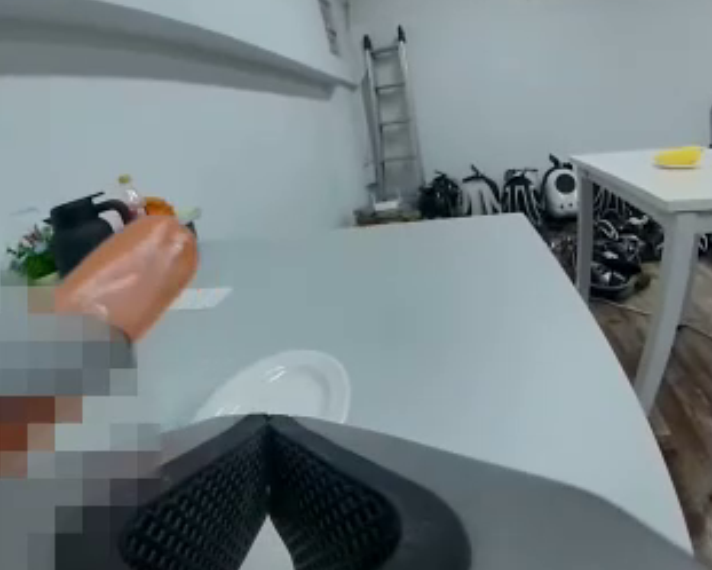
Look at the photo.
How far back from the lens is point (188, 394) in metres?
0.32 meters.

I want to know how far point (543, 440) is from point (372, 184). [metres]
3.12 meters.

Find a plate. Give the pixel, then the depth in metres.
(275, 388), 0.30 meters

